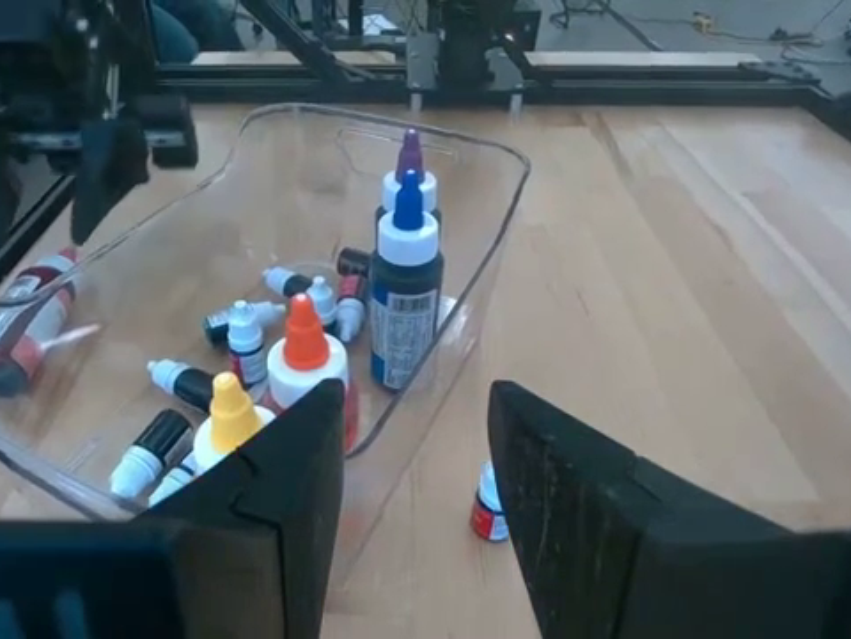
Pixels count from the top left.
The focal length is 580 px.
For the small bottle at <486, 517> and the tiny bottle at <247, 334>, the object farther from the fingertips of the gripper is the tiny bottle.
from the camera's view, the white cap at <140, 467> is, relative to the small bottle at <486, 517>, on the left.
Along the image's vertical axis, the tiny bottle at <247, 334> is displaced from the white cap at <140, 467> in this direction: up.
